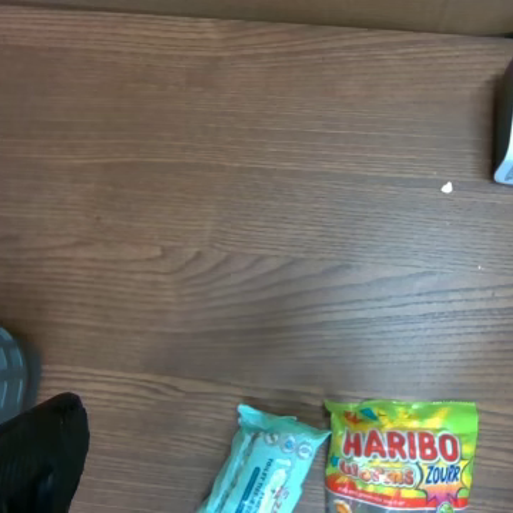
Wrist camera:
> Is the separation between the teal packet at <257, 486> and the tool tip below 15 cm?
nope
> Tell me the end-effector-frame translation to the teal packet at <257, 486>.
5.6 cm left, 27.2 cm down, 19.3 cm forward
